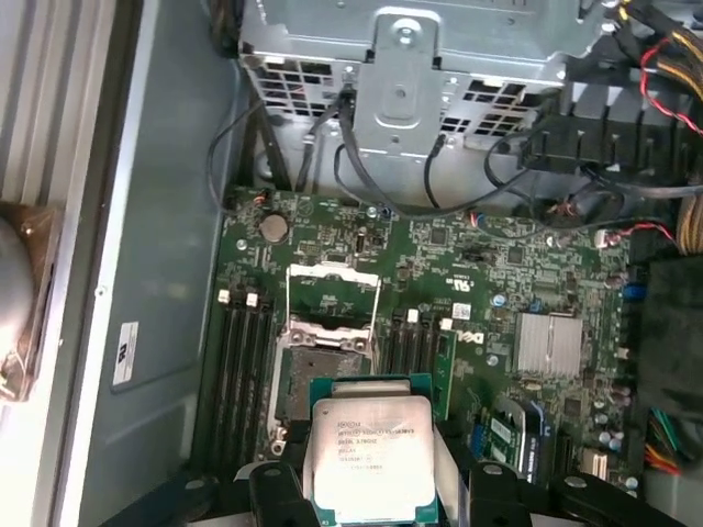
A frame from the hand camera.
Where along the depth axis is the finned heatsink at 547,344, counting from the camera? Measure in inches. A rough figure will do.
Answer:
12 in from the camera.
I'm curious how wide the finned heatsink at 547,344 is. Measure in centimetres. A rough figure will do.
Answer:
Just about 5 cm.
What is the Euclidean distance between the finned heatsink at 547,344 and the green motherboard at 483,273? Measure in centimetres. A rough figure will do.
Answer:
7 cm
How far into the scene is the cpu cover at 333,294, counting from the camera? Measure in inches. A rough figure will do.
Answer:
Maybe 13 in.
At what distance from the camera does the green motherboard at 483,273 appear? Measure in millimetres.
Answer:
Roughly 323 mm.
